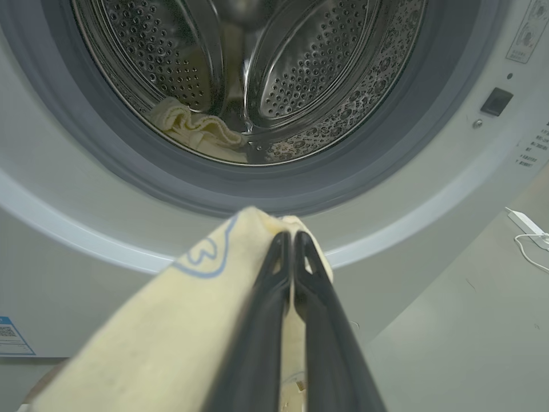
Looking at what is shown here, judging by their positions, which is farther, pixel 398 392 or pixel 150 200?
pixel 398 392

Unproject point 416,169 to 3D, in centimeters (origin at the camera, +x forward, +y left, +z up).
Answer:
(27.8, -14.6, 3.8)

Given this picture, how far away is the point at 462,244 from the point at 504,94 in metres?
0.193

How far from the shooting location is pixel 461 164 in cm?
27.4

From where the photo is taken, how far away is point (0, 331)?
330mm

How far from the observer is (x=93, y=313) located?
331 millimetres

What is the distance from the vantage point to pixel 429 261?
0.363m

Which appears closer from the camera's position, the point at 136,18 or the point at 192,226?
the point at 192,226

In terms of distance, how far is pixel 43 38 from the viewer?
0.175 m

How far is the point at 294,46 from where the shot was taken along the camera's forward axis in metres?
0.500

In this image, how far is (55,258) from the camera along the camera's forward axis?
10.50 inches

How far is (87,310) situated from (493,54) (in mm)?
471

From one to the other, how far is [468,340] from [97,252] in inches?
29.71

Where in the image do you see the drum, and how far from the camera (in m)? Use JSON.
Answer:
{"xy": [292, 74], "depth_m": 0.532}

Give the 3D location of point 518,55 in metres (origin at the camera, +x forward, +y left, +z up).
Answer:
(0.209, -0.202, 0.124)

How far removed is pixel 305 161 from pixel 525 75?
217mm

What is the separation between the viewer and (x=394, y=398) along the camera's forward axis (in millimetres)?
486
